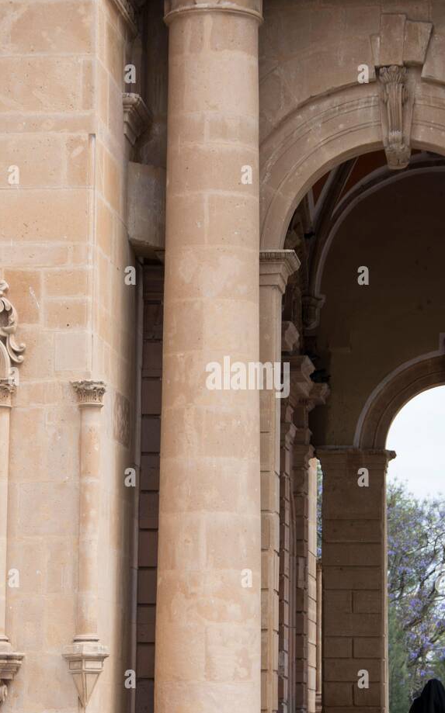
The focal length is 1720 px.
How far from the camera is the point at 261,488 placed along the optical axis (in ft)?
54.3

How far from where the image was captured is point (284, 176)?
17139 mm

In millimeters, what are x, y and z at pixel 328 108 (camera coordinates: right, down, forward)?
(1048, -2464, 17171)

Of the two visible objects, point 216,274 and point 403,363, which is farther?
point 403,363

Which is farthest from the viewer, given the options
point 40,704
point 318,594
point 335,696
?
point 318,594

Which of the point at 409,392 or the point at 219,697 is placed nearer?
the point at 219,697

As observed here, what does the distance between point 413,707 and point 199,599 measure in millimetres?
10073

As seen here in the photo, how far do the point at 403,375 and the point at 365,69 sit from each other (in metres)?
10.3

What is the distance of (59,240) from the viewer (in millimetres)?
15519

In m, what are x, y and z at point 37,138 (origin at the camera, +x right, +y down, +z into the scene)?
(-1.67, -1.97, 15.70)

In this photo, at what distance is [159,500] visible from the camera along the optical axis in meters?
16.0

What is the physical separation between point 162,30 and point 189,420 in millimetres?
4145

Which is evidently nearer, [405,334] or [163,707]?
[163,707]

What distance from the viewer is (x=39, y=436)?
15.2 m

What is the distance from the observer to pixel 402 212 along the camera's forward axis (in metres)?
27.0

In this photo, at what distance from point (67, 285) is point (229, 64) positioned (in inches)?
108

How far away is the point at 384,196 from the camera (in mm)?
26938

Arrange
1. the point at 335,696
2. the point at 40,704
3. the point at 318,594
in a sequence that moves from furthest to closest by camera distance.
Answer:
1. the point at 318,594
2. the point at 335,696
3. the point at 40,704

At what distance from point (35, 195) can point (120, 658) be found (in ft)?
14.1

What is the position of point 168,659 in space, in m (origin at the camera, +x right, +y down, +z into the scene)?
(-0.48, 2.72, 15.35)

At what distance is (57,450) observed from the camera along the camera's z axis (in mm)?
15199

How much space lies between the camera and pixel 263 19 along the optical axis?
17131 millimetres

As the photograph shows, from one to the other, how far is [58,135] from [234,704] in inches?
211
